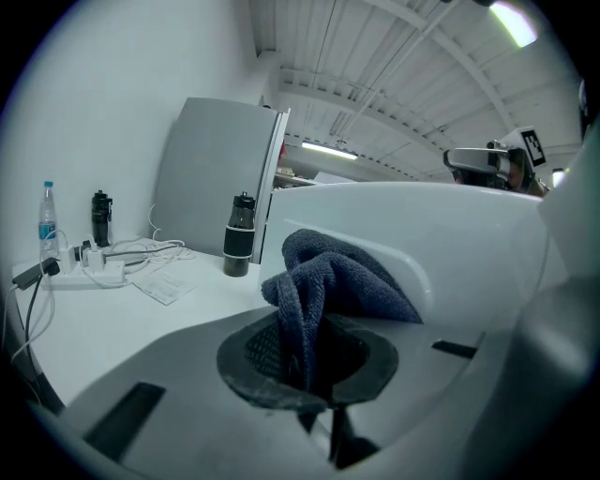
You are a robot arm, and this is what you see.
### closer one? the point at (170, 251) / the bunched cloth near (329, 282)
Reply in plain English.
Pretty sure it's the bunched cloth near (329, 282).

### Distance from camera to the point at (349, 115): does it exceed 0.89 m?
Yes.

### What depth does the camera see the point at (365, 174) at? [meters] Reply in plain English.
Somewhere near 3.48 m.

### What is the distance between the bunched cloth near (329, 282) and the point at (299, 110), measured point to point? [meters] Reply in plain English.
Straight line: 3.02 m.

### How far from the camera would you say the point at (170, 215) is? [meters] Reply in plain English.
Roughly 0.52 m from the viewpoint.

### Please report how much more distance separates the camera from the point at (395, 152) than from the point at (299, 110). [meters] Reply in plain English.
My estimate is 0.48 m.

